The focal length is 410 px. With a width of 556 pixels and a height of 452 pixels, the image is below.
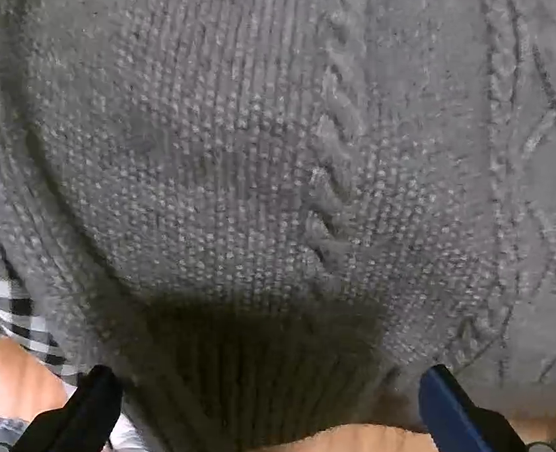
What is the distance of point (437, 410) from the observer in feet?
0.301

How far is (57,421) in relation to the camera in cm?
7.1

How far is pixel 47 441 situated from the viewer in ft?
0.210

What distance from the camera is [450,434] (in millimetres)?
82

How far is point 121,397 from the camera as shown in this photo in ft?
0.319

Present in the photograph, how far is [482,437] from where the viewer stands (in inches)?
2.74
